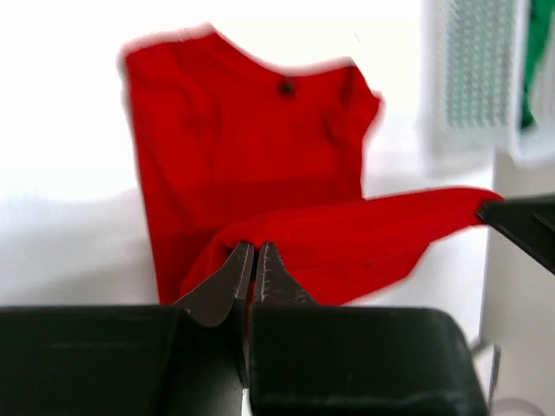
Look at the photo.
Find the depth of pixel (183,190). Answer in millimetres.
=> It's about 254 millimetres away.
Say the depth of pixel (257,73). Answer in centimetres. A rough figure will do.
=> 28 centimetres.
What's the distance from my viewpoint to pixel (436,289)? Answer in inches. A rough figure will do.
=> Pixel (436,289) sits about 21 inches away.
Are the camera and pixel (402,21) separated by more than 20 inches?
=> no
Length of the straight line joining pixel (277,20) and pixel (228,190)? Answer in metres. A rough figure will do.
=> ~0.15 metres
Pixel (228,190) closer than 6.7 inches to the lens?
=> no
